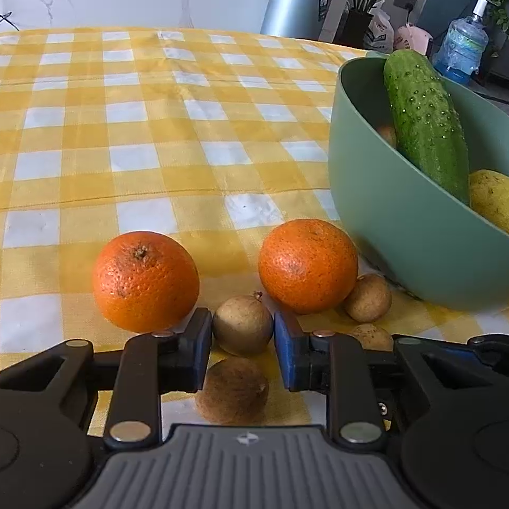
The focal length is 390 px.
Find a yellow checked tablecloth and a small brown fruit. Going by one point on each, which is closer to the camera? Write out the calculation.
Yellow checked tablecloth: pixel (35, 147), depth ≈ 23.0 cm
Small brown fruit: pixel (243, 326), depth ≈ 14.5 cm
Comparison: 14.5 < 23.0
Answer: small brown fruit
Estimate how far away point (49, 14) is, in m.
1.250
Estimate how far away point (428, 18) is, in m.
2.115
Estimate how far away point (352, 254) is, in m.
0.177
